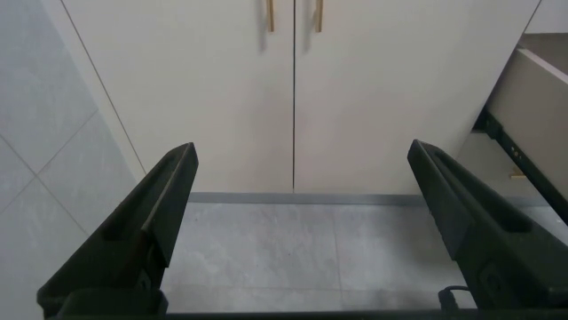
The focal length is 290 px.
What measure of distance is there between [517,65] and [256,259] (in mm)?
719

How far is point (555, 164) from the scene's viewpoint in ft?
1.45

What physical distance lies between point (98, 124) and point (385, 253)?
2.569ft

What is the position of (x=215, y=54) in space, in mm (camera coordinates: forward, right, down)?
(546, -128, -211)

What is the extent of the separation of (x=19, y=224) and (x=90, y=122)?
0.779 feet

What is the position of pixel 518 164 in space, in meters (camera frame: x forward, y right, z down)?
(0.520, 0.435, -0.001)

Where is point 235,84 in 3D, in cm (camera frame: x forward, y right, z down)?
(58.8, -9.6, -16.6)

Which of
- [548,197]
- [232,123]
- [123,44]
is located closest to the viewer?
[548,197]

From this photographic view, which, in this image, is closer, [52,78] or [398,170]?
[52,78]

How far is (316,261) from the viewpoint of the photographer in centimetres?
77.6

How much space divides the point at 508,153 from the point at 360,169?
0.31 m

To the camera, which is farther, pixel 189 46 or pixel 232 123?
pixel 232 123

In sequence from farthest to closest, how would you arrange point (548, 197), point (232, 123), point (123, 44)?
point (232, 123), point (123, 44), point (548, 197)

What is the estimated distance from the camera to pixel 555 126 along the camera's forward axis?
1.459 ft

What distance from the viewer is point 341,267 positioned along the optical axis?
0.76m

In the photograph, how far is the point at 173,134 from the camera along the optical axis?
2.235 ft

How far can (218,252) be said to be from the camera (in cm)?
79.9

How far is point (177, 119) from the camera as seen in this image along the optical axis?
0.65m

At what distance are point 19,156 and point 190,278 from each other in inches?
18.09

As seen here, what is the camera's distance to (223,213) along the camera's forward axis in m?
0.89

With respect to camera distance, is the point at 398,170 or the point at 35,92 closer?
the point at 35,92

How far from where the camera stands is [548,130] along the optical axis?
45.7 cm

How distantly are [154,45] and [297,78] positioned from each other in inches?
10.98
